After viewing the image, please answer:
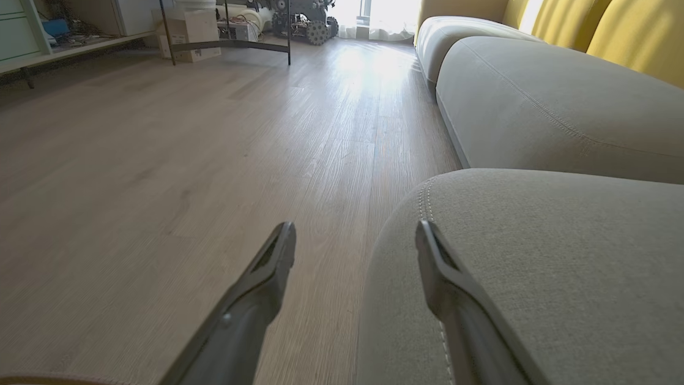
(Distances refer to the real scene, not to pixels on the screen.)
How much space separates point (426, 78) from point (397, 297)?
5.404 ft

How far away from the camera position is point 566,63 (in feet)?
2.611

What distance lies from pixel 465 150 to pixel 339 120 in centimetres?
63.7

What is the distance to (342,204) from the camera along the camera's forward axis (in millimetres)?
848

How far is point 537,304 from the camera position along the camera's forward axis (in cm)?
18.0

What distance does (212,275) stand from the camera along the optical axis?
63.1 cm

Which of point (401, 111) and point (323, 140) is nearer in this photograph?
point (323, 140)

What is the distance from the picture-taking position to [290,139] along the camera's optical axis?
1.167 metres

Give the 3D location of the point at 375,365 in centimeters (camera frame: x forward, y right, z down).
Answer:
(24.4, 2.6, 13.7)

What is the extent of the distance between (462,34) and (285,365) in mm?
1563

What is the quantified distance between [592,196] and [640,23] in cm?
121.7

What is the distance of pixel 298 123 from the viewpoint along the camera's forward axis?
1.306 m

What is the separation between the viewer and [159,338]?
0.520 meters

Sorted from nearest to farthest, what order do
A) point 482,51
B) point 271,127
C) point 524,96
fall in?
point 524,96
point 482,51
point 271,127

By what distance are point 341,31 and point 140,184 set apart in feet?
10.497

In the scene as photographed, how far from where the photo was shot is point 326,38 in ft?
9.829

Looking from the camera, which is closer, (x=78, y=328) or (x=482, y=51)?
(x=78, y=328)

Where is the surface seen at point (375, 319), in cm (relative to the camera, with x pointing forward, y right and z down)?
(27.4, 3.0, 11.3)

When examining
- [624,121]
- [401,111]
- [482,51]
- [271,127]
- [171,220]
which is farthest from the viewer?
[401,111]

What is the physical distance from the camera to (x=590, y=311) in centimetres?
17.1

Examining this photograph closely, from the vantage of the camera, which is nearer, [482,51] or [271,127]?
[482,51]

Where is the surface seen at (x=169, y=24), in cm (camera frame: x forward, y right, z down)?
(190.4, -109.5, -106.3)
